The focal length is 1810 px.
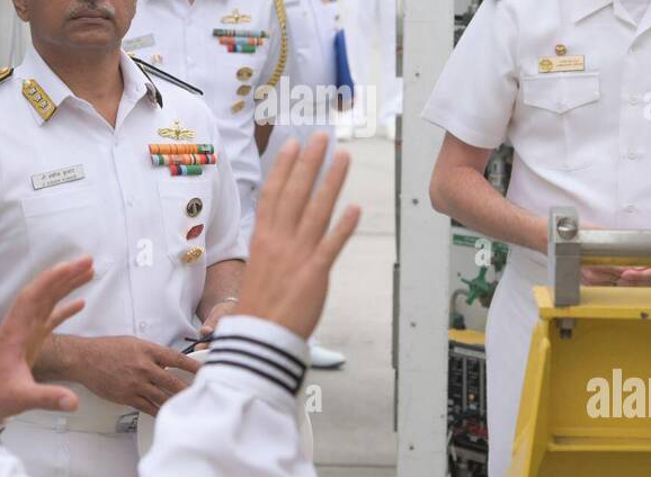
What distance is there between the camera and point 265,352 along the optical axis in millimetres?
1471

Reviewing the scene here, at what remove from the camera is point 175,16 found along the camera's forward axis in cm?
504

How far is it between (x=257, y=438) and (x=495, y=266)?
3167mm

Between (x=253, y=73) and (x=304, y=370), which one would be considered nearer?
(x=304, y=370)

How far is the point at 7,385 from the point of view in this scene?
1758 mm

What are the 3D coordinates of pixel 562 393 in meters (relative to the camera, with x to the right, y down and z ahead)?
(0.25, 0.16, 1.93)

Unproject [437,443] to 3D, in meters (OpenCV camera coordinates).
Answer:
(0.25, 0.46, 4.11)

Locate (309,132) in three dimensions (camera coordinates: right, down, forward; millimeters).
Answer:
(-54, -349, 5947)

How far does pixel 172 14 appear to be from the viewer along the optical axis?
16.5ft

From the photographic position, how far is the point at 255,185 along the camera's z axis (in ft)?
16.7

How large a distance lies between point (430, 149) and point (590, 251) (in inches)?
79.4

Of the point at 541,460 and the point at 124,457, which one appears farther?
the point at 124,457

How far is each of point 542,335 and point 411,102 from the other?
6.79 ft

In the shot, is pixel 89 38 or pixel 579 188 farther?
pixel 579 188

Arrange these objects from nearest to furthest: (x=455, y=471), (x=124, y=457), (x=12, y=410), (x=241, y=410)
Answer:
(x=241, y=410), (x=12, y=410), (x=124, y=457), (x=455, y=471)

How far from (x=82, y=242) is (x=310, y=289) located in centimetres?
123

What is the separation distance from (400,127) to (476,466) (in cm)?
90

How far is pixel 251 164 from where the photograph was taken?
16.6 feet

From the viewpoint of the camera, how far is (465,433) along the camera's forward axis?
4.49 meters

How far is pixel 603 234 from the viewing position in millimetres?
1972

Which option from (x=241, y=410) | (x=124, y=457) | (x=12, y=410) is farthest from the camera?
(x=124, y=457)

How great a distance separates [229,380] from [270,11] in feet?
12.5

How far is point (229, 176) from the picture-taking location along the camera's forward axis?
296 cm
